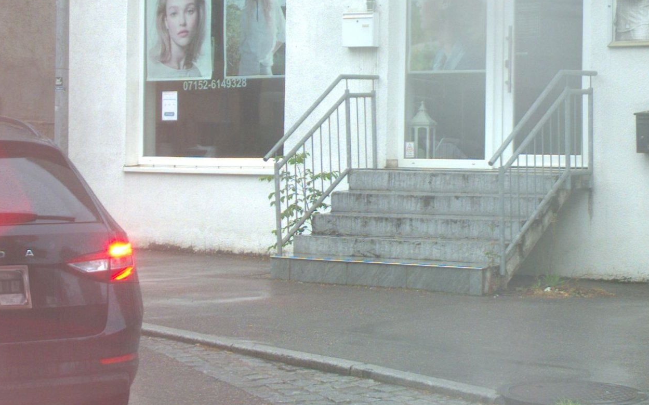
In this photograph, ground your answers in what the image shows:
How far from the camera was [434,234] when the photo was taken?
15.1 meters

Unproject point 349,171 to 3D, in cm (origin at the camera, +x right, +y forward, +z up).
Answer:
(24, 1698, 29)

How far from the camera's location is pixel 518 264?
1429cm

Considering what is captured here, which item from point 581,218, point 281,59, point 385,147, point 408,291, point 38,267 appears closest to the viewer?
point 38,267

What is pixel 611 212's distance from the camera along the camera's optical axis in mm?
15363

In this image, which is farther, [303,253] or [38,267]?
[303,253]

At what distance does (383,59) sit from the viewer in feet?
54.9

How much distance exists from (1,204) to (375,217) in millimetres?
8425

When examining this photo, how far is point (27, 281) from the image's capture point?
7310 millimetres

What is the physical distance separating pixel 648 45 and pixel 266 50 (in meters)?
4.36

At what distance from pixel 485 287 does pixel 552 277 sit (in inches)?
69.1

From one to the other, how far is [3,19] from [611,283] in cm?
956

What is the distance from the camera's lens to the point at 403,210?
15.6 metres

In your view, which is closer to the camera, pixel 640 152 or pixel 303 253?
pixel 640 152

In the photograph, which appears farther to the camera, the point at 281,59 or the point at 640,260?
the point at 281,59

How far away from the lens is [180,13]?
1874cm

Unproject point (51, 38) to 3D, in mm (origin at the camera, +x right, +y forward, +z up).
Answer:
(-3478, 22616, 2073)

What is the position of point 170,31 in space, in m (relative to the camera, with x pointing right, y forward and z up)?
(-1.62, 18.71, 1.79)

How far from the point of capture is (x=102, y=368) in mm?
7380

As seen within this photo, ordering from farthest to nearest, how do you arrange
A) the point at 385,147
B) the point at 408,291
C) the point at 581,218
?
the point at 385,147, the point at 581,218, the point at 408,291

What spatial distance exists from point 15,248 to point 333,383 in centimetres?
316

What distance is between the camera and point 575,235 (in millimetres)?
15549

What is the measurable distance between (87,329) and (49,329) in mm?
161
